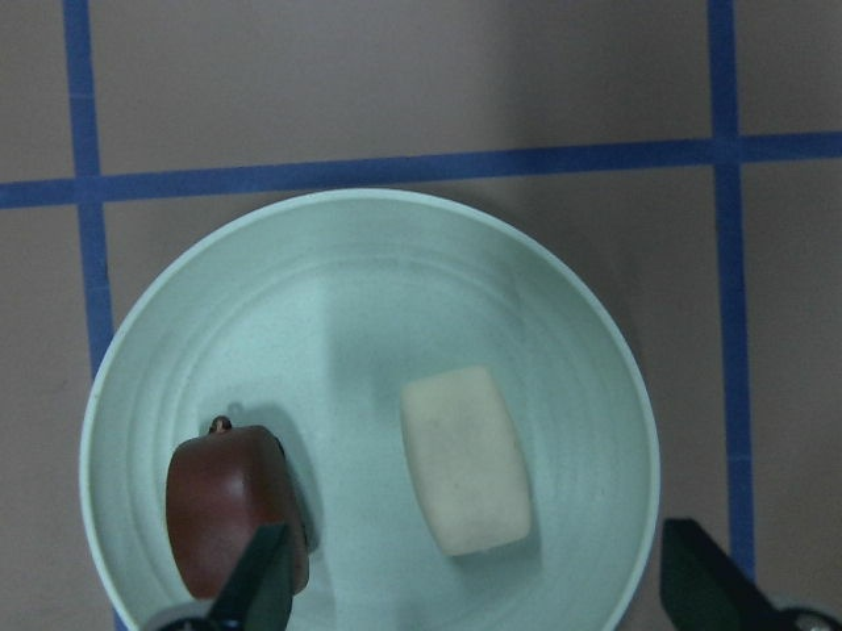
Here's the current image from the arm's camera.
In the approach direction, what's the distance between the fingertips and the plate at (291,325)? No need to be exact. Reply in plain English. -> Looks like 72 mm.
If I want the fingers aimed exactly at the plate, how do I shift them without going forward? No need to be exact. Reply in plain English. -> 62 mm left and 47 mm up to line up with the plate.
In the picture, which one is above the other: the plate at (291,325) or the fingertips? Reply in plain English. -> The plate at (291,325) appears above the fingertips in the picture.
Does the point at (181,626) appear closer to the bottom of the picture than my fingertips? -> Yes.
